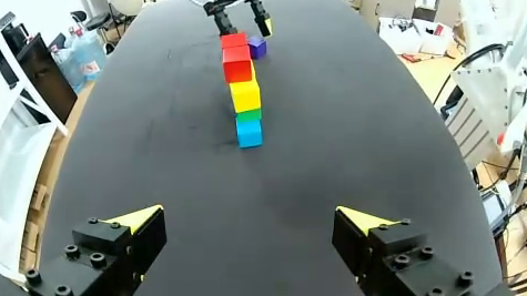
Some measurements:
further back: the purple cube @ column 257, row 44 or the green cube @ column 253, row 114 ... the purple cube
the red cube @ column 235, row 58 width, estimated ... 0.03 meters
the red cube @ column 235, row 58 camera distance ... 0.25 meters
